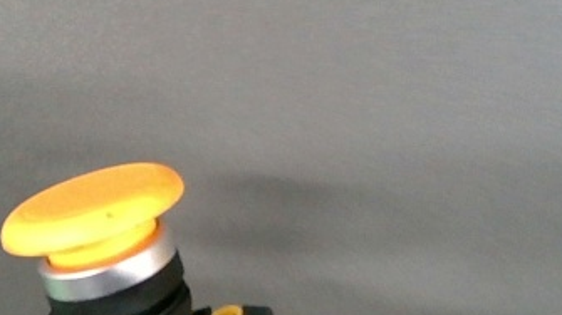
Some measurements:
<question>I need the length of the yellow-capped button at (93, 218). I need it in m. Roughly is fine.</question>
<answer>0.04 m</answer>
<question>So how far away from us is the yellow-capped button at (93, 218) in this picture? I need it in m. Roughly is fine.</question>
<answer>0.13 m</answer>
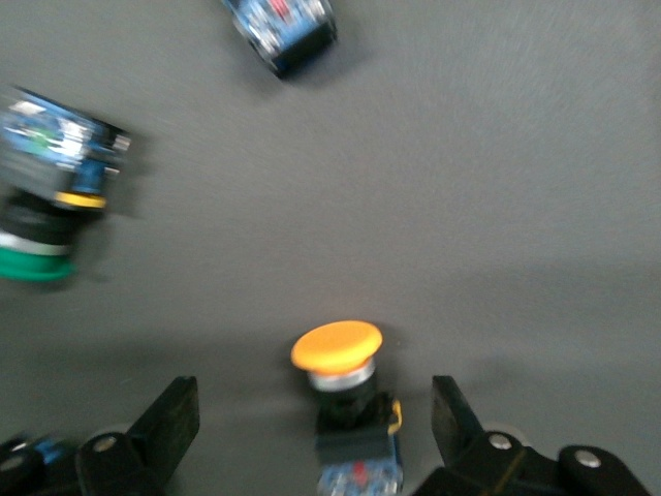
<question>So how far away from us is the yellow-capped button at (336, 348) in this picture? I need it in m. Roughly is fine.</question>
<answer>0.18 m</answer>
